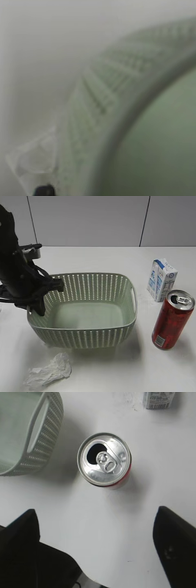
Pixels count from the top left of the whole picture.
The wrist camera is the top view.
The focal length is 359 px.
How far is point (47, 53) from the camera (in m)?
0.18
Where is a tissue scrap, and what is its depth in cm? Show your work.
Location: (32, 164)
Edge pixels: (28, 142), (53, 180)
Size in pixels = √((53 - 28)² + (180 - 142)²) = 45 px
True size ≈ 2.3 cm
Distance = focal length × true size / size in pixels = 359 × 2.3 / 45 = 18.3 cm
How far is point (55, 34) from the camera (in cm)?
17.6
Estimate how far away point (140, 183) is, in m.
0.16
